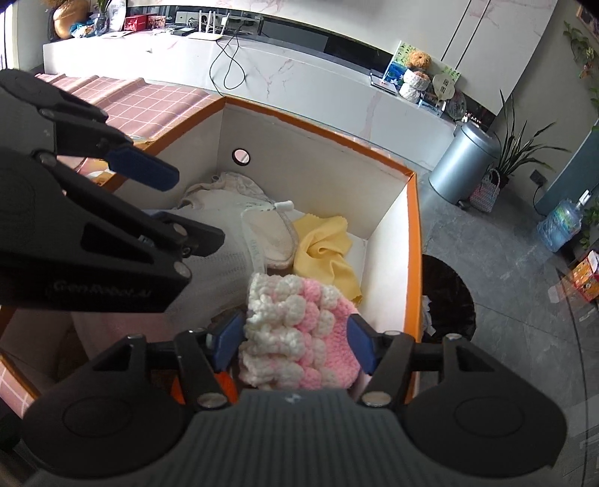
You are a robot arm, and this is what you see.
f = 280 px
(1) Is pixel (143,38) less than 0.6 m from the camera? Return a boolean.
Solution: False
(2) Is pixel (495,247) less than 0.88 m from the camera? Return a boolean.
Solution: False
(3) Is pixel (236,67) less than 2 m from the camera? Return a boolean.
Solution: True
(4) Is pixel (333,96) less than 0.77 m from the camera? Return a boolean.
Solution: False
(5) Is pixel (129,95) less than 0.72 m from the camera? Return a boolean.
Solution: True
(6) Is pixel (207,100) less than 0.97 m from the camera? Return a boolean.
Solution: True
